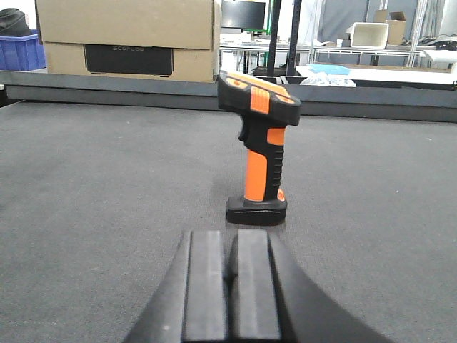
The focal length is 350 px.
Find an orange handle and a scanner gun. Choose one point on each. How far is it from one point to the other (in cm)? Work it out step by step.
Orange handle: at (256, 172), depth ≈ 42.9 cm
Scanner gun: at (258, 153), depth ≈ 42.0 cm
Difference across the image ≈ 2.3 cm
Depth difference = 42.9 − 42.0 = 0.9 cm
Distance = √(difference across the image² + depth difference²) = √(2.3² + 0.9²) = 2.5 cm
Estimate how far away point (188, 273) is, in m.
0.089
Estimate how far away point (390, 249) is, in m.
0.411
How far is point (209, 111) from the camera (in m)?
1.014
